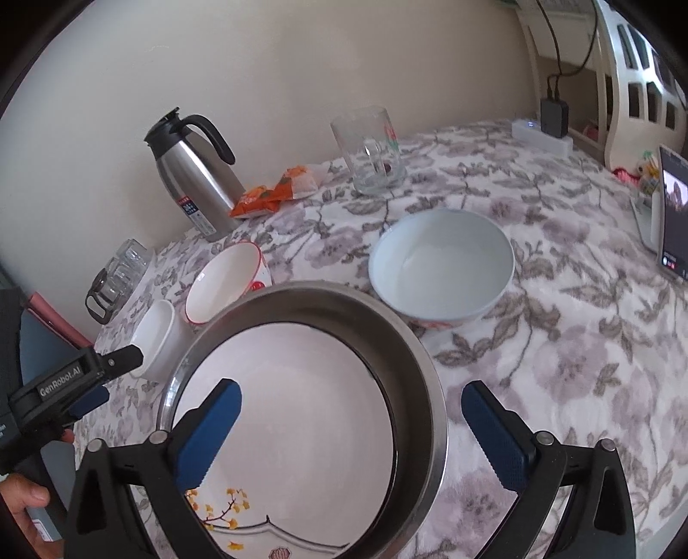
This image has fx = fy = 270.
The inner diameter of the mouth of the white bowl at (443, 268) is 10.7cm.
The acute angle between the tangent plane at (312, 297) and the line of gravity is 49°.
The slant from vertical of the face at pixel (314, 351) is 61°.
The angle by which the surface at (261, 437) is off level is 6°.
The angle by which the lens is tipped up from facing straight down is 45°.
